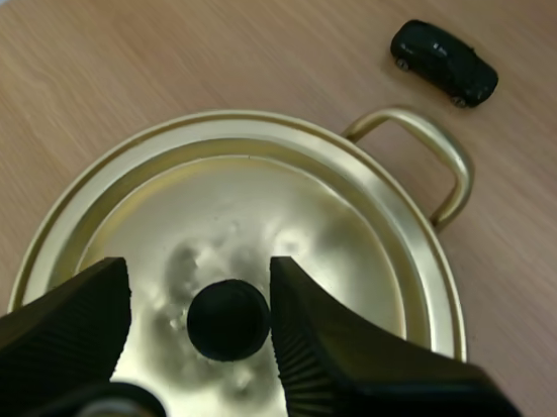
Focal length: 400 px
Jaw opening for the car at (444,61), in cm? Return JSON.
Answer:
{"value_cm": 3.0}
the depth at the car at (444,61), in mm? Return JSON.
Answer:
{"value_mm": 236}
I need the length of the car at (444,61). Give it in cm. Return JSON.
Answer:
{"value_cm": 6.7}
